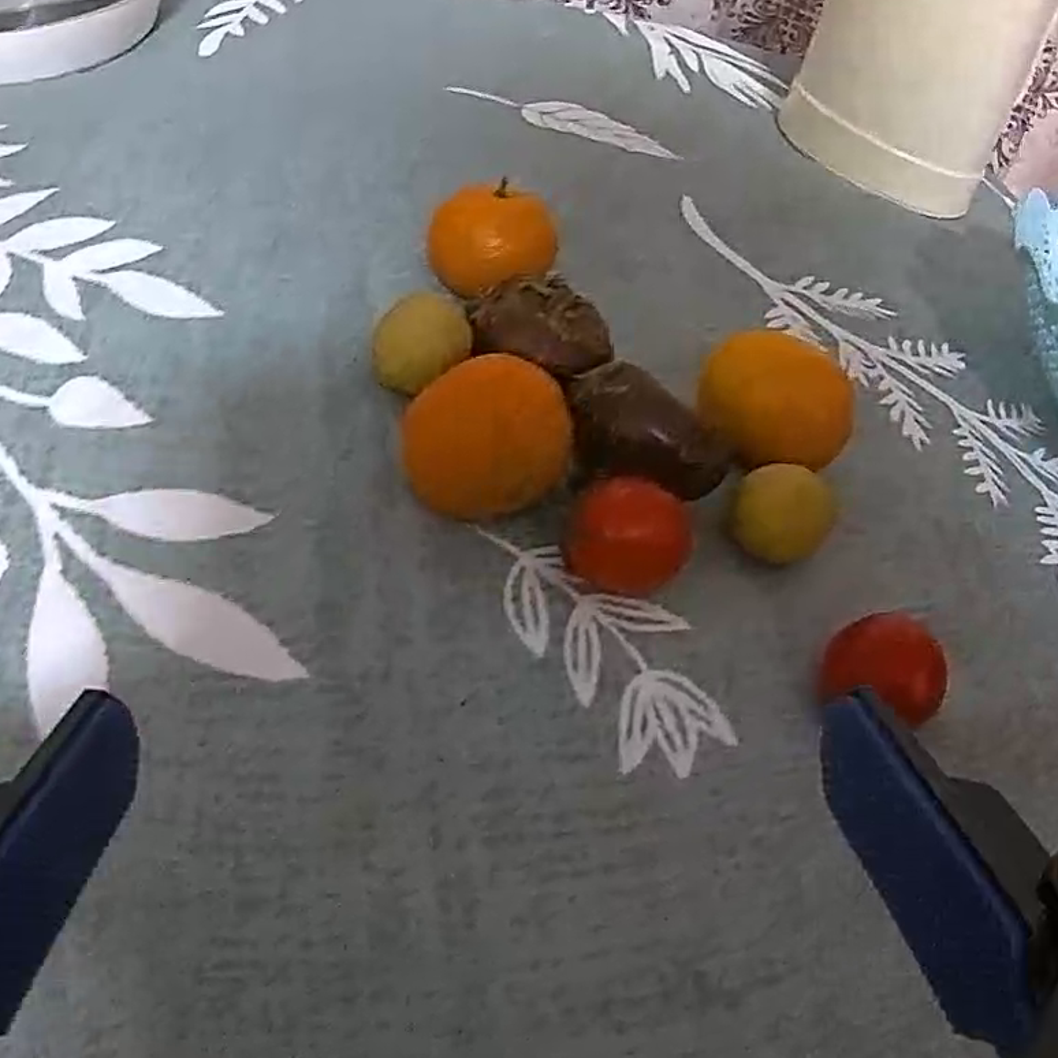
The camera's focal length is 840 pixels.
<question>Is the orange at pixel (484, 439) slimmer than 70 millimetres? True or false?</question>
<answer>true</answer>
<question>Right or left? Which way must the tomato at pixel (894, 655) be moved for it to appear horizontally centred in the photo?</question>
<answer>left</answer>
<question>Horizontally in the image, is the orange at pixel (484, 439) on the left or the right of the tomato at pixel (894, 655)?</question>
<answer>left</answer>
